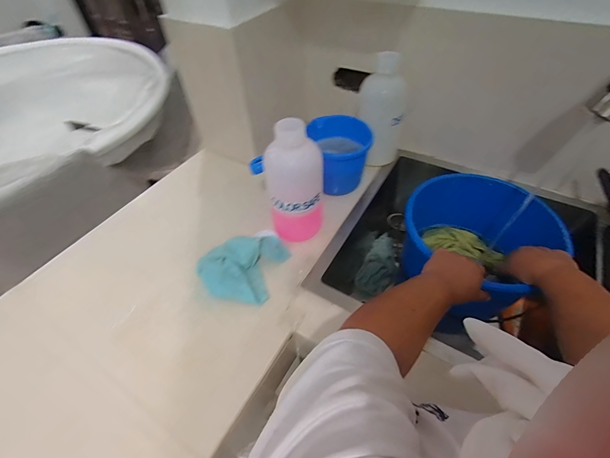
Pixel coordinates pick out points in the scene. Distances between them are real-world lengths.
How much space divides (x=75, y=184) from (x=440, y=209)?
1009 mm

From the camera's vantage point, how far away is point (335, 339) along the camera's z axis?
11.19 inches

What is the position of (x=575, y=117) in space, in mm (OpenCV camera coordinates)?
(490, -201, 555)

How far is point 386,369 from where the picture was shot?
0.844 feet

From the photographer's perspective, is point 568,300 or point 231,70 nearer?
point 568,300

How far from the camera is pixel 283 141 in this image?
17.92 inches

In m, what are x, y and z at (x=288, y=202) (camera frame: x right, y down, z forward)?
(-0.027, -0.043, 0.507)

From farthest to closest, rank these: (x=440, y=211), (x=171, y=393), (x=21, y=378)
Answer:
(x=440, y=211), (x=21, y=378), (x=171, y=393)

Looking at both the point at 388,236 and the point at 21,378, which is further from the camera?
the point at 388,236

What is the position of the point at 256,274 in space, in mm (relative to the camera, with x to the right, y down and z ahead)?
(-84, 78, 526)

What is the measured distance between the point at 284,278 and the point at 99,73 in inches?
58.85

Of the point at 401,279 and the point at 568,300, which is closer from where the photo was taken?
the point at 568,300

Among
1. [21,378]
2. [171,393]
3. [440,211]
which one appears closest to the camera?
[171,393]

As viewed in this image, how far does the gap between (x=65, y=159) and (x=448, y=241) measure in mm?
1021

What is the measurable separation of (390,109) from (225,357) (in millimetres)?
607

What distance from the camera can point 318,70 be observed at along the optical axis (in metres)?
0.760

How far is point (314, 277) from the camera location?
1.726ft

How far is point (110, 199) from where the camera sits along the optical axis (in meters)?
1.066

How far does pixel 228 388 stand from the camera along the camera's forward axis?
0.431 metres

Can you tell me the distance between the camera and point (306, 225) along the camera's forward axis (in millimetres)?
592

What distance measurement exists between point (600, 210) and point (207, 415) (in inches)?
32.22

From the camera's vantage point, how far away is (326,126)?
0.656 metres

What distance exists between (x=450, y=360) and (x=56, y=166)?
3.369ft
